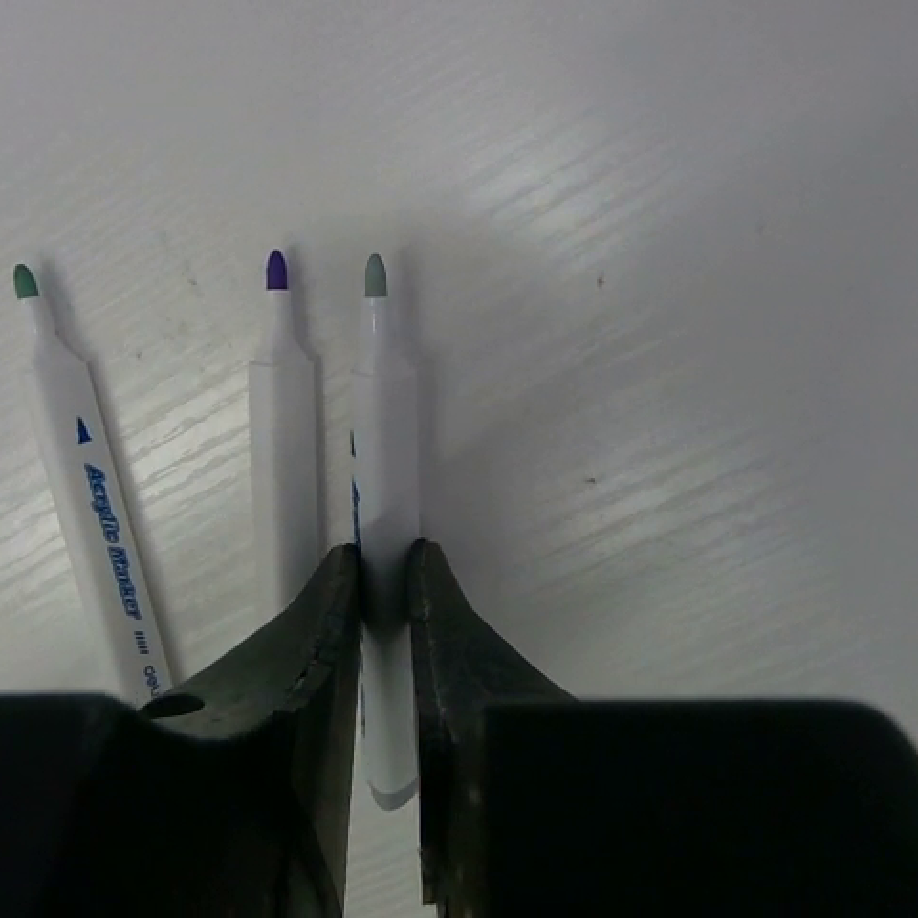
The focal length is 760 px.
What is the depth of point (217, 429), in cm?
14.6
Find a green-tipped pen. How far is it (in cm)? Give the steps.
Position in the image: (88, 496)
Edges: (52, 492), (116, 474)
Span in pixels = √((116 − 52)² + (492 − 474)²) = 66 px
Real span ≈ 1.3 cm
Distance from the camera = focal length × real span ÷ span in pixels = 760 × 1.3 ÷ 66 = 15.0 cm
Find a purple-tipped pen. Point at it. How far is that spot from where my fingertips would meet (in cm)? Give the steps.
Where the fingertips would meet: at (388, 562), depth ≈ 14.9 cm
Purple-tipped pen: at (285, 442), depth ≈ 14.5 cm
Ahead = object depth − fingertip depth = 14.5 − 14.9 = -0.4 cm
Right of the fingertips ≈ -1.9 cm
Down from the fingertips ≈ -2.3 cm
Total distance = √(ahead² + right² + down²) = √((-0.4)² + (-1.9)² + (-2.3)²) = 3.0 cm
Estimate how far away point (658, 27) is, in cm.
13.0
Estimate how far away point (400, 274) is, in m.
0.140
